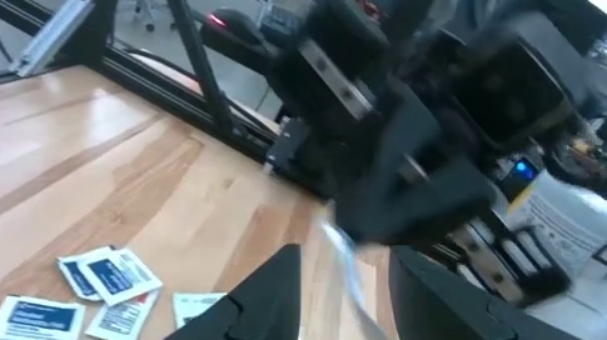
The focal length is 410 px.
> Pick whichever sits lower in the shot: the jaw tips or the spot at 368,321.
the spot at 368,321
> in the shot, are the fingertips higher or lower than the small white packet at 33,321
higher
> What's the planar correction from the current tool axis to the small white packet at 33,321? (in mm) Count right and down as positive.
[-195, 122]
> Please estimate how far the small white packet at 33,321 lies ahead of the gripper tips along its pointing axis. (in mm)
127
